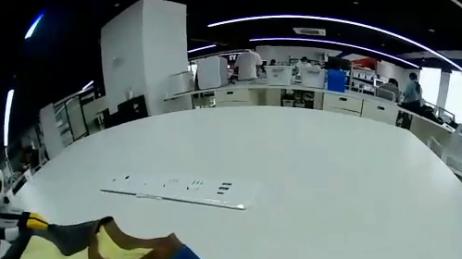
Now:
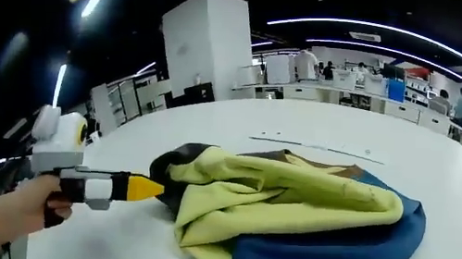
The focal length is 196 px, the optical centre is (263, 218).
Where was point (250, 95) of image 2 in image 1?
[185, 104]
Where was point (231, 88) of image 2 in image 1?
[163, 99]
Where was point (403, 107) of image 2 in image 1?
[344, 98]
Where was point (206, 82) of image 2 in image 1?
[139, 96]
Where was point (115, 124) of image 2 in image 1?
[62, 146]
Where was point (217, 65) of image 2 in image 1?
[149, 76]
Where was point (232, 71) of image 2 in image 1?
[165, 81]
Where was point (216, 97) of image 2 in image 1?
[149, 111]
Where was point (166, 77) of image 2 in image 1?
[102, 93]
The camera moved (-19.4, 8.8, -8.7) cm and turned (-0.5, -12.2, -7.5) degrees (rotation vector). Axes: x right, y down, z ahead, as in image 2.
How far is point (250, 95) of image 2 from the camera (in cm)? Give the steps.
Match in image 1: (185, 104)
Lens distortion: too large to triangulate
Depth ≈ 261.7 cm
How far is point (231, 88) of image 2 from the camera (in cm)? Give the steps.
Match in image 1: (163, 99)
Lens distortion: too large to triangulate
Depth ≈ 230.7 cm
